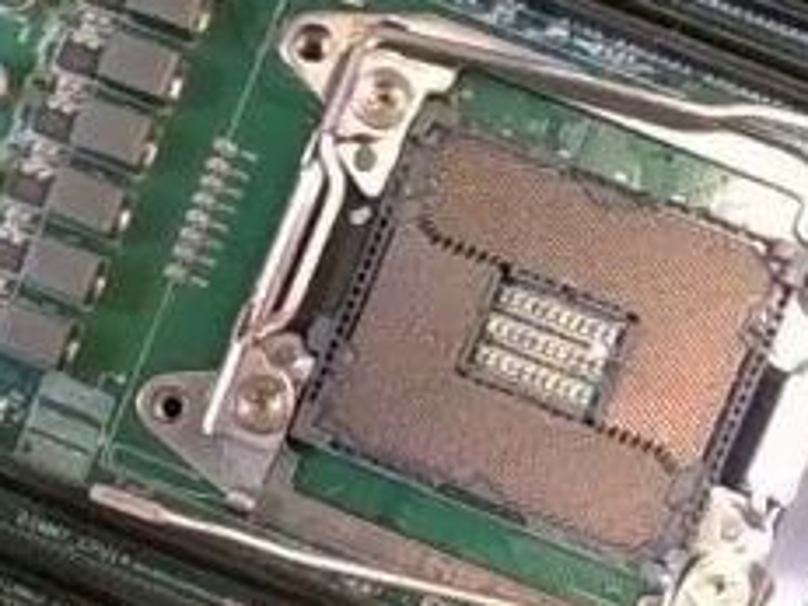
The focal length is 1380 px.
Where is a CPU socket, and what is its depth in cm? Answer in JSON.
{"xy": [561, 327], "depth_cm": 19.7}
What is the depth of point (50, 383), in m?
0.203
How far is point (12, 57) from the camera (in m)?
0.202
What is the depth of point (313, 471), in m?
0.200
